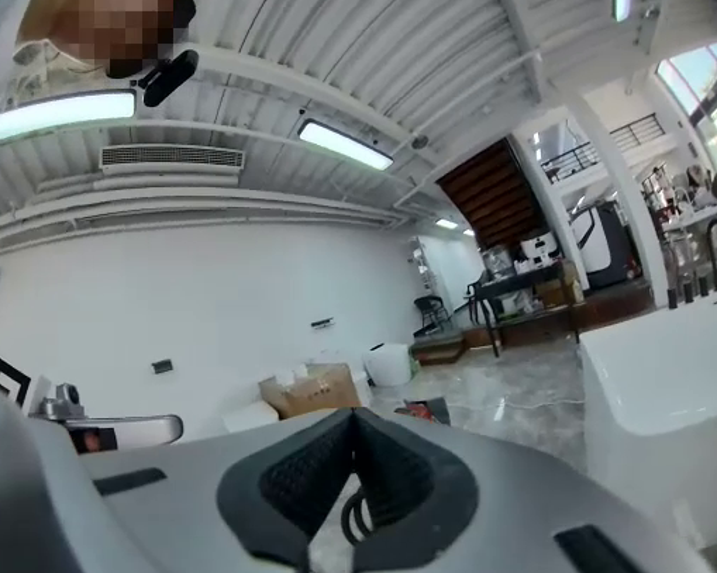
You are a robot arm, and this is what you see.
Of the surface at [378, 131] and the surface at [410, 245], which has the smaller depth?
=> The surface at [378, 131]
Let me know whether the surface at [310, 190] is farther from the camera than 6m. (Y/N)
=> N
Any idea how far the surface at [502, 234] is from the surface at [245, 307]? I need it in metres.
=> About 4.51m
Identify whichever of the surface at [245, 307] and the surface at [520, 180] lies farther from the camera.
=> The surface at [520, 180]
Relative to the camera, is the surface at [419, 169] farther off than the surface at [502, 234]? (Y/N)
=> N
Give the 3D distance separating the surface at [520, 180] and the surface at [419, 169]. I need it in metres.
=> About 1.77m
